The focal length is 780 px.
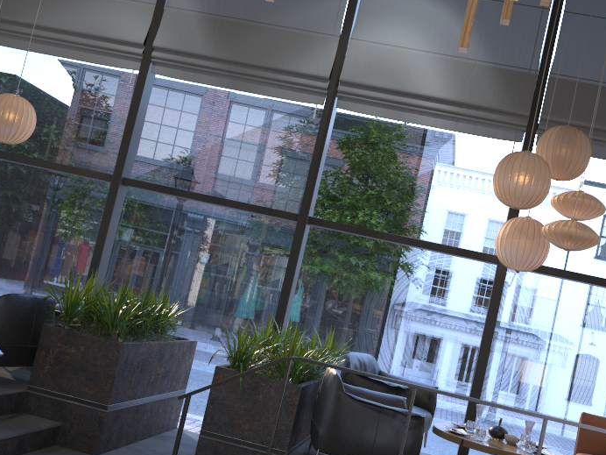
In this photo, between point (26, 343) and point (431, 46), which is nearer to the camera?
point (26, 343)

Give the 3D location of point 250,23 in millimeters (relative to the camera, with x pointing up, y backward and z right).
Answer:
(2165, -8371, -547)

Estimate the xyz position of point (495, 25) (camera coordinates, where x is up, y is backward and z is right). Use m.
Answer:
(2.05, -7.88, 1.96)

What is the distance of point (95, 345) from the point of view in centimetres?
627

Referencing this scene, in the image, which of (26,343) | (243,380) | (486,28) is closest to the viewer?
(243,380)

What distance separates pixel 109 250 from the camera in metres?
8.48

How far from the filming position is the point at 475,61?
7858mm

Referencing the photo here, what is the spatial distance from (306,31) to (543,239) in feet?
11.3

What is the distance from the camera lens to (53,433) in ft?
20.2

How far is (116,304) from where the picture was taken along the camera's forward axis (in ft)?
21.1

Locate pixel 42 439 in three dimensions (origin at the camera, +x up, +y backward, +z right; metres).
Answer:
(-1.62, -6.01, -1.98)

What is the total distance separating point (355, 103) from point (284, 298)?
214 centimetres

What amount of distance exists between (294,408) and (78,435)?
175cm

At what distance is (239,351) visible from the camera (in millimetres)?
5961

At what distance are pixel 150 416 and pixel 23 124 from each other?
3.01 metres

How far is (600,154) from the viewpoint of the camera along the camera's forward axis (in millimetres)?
7519

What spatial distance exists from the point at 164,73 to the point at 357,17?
2154 millimetres

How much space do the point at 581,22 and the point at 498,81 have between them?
1.03 meters

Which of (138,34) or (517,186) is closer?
(517,186)

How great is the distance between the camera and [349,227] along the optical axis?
7915 millimetres

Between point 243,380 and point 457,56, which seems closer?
point 243,380

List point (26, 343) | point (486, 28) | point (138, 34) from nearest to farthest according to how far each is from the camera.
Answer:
point (26, 343), point (486, 28), point (138, 34)

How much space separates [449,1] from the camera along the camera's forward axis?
26.3 ft
